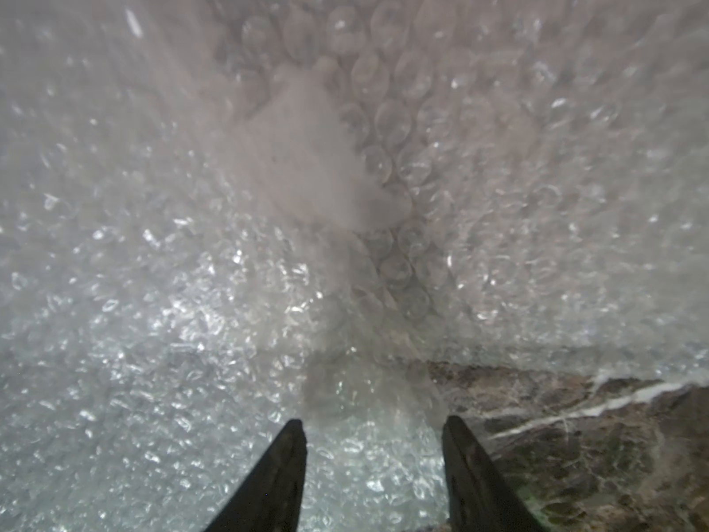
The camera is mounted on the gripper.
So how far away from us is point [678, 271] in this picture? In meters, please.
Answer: 0.080 meters
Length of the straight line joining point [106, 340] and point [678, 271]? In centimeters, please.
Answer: 18.3 centimeters
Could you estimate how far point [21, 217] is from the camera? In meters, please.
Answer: 0.095 meters
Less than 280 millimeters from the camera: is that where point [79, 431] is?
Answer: Yes
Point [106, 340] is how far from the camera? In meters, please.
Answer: 0.109 meters
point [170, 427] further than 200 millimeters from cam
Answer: No
